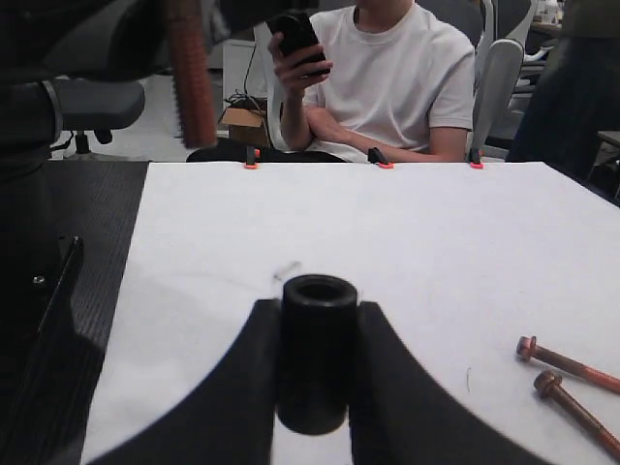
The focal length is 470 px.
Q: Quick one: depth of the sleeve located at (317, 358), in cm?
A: 10.5 cm
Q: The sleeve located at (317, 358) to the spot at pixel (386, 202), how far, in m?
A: 0.462 m
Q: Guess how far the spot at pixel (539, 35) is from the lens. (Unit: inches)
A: 138.0 in
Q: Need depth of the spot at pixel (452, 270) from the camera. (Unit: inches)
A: 17.3 in
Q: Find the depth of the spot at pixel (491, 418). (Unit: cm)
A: 29.3 cm
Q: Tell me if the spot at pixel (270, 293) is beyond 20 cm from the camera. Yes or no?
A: yes
